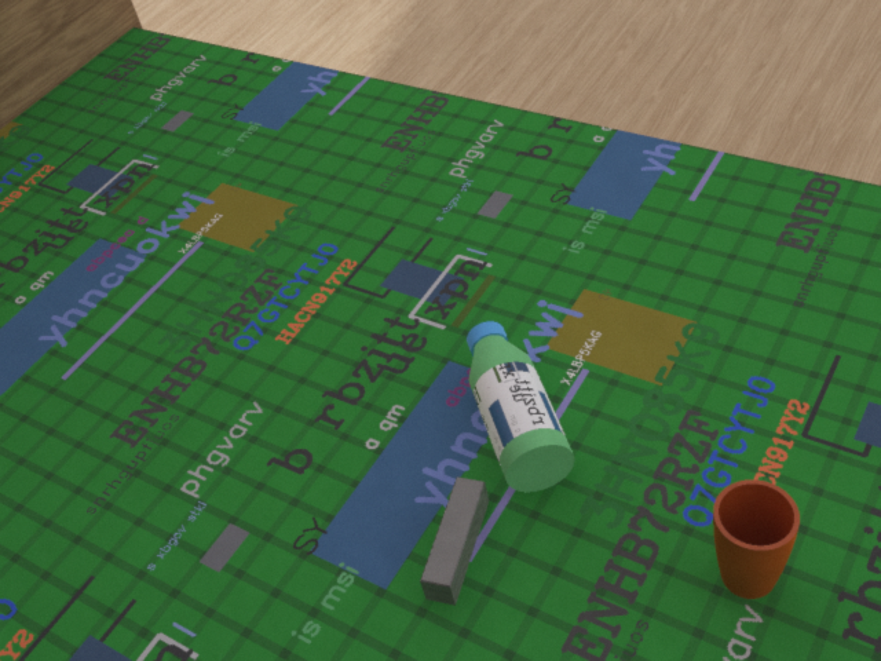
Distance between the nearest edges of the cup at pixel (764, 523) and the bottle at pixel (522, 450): 110 millimeters
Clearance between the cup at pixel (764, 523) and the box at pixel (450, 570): 155 millimeters
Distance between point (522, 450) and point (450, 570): 92 millimeters
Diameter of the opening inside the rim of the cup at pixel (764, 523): 42 millimeters
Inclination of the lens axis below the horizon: 46°
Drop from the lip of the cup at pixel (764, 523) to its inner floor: 68 millimeters
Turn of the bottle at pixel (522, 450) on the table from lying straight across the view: 75°
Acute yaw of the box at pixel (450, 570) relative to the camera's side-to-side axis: 73°
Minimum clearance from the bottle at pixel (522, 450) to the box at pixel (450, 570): 14 millimeters
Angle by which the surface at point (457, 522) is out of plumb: 90°
